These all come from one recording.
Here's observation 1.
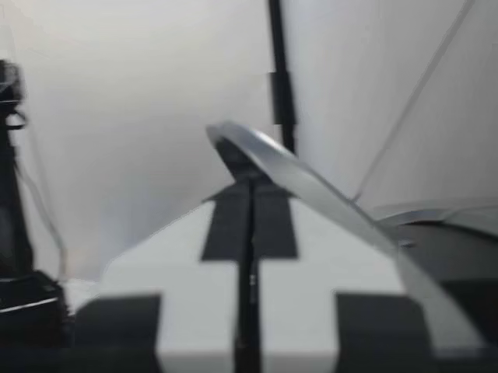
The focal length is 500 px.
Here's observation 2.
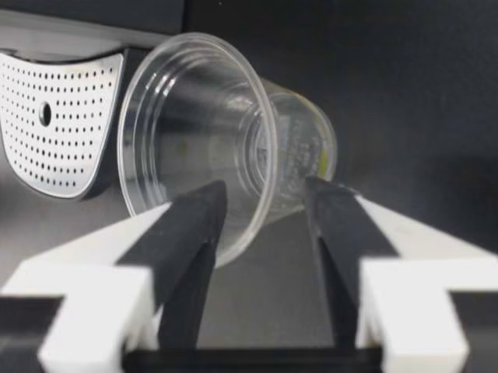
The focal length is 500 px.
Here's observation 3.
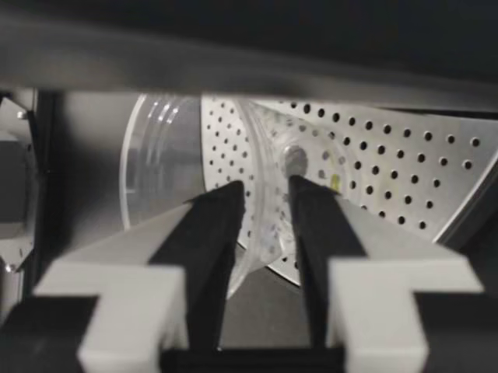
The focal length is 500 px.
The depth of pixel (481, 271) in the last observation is 20.5 cm.
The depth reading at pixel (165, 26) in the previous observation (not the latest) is 28.3 cm.
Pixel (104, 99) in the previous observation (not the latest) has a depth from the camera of 30.5 cm.
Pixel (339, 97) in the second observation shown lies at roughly 22.2 cm from the camera.
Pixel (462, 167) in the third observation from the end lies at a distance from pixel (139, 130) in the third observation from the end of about 51.2 cm.
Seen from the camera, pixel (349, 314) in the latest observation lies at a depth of 5.9 cm.
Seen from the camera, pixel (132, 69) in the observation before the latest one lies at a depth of 29.7 cm.
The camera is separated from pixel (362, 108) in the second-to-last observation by 21.4 cm.
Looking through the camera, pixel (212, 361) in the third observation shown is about 6.2 cm away.
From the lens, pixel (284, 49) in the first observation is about 71.8 cm away.
